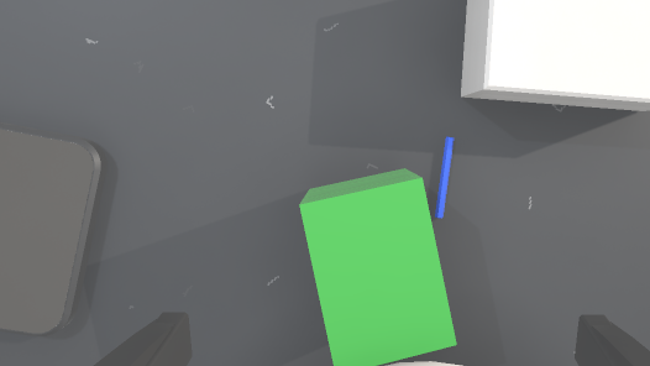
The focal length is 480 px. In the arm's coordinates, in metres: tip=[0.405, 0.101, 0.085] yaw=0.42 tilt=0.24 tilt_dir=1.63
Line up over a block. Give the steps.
Block: pixel (377, 270)
Going straight down, the gripper lands at: (377, 299)
Gap right in the picture ≈ 0.000 m
Gap up in the picture ≈ 0.010 m
Picture right, in the arm's axes = (cos(yaw), sin(yaw)) = (cos(0.42), sin(0.42)) = (0.913, 0.408)
Picture up, in the arm's axes = (-sin(yaw), cos(yaw)) = (-0.408, 0.913)
Move = gap right × picture right + gap up × picture up = 0.000 × (0.913, 0.408) + 0.010 × (-0.408, 0.913) = (-0.004, 0.009) m
Goal = tip + move = (0.405, 0.101) + (-0.004, 0.009) = (0.401, 0.110) m
Distance to move = √((-0.004)² + 0.009²) = 0.010 m
Lined up to begin with (within 0.02 m)? 0.010 < 0.02, so yes
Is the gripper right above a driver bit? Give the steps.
Driver bit: pixel (444, 177)
Going straight down, the gripper lands at: (377, 299)
Gap right in the picture ≈ 0.031 m
Gap up in the picture ≈ 0.037 m
Picture right, in the arm's axes = (cos(yaw), sin(yaw)) = (cos(0.42), sin(0.42)) = (0.913, 0.408)
Picture up, in the arm's axes = (-sin(yaw), cos(yaw)) = (-0.408, 0.913)
Move = gap right × picture right + gap up × picture up = 0.031 × (0.913, 0.408) + 0.037 × (-0.408, 0.913) = (0.013, 0.046) m
Goal = tip + move = (0.405, 0.101) + (0.013, 0.046) = (0.418, 0.147) m
Distance to move = √(0.013² + 0.046²) = 0.048 m
Lined up (within 0.02 m)? 0.048 ≥ 0.02, so no
